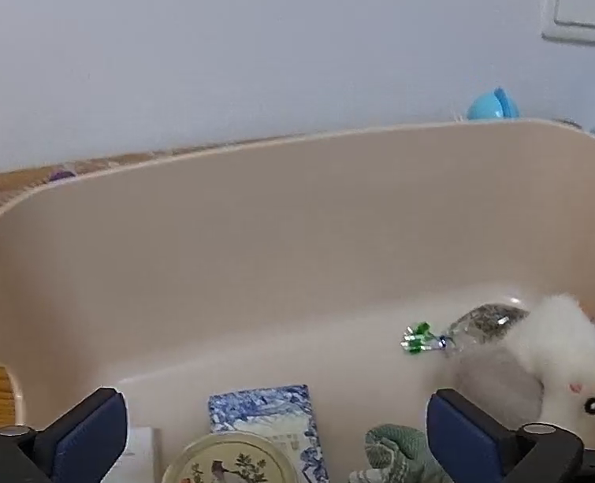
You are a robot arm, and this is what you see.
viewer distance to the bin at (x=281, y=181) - 10.3 inches
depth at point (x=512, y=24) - 19.8 inches
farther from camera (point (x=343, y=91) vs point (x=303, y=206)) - Point (x=343, y=91)
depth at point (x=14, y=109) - 17.3 inches
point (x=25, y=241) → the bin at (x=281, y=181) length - 4.5 inches
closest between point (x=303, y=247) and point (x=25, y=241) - Point (x=25, y=241)
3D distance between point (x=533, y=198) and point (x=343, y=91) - 9.7 inches
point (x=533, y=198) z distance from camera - 11.9 inches
